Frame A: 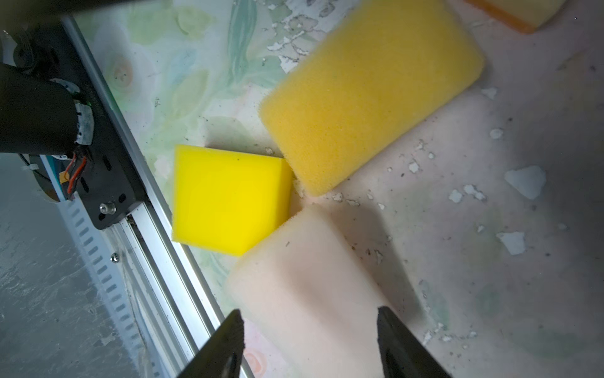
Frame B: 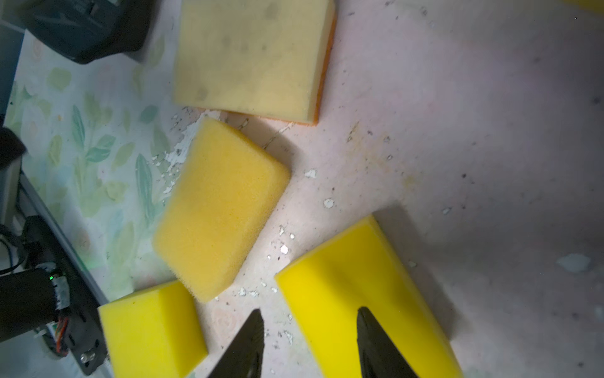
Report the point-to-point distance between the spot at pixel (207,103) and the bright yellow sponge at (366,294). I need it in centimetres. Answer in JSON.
{"value_cm": 15.7}
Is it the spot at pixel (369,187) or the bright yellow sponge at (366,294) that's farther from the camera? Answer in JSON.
{"value": "spot at pixel (369,187)"}
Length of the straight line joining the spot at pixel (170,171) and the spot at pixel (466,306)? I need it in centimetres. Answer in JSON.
{"value_cm": 24.6}
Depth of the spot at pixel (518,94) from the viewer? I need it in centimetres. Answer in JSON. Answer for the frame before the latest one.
{"value_cm": 12.2}
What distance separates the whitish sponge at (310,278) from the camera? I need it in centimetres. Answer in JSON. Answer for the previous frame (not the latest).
{"value_cm": 13.1}
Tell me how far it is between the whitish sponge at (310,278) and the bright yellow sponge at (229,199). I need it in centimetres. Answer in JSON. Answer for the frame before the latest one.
{"value_cm": 7.5}
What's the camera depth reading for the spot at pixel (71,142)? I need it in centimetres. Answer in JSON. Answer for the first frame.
{"value_cm": 19.0}
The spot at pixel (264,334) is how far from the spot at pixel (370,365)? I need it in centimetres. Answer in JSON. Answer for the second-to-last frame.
{"value_cm": 6.8}
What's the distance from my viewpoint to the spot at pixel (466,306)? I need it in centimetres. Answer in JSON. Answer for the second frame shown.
{"value_cm": 12.2}
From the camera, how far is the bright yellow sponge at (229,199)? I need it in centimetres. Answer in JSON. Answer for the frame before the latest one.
{"value_cm": 14.9}
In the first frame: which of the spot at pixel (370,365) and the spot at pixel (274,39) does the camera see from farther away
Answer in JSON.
{"value": "spot at pixel (274,39)"}
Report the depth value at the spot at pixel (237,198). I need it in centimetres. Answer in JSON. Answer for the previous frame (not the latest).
{"value_cm": 14.8}
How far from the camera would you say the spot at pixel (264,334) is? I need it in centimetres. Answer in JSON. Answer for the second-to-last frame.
{"value_cm": 13.9}
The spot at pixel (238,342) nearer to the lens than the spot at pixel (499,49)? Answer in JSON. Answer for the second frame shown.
{"value": true}
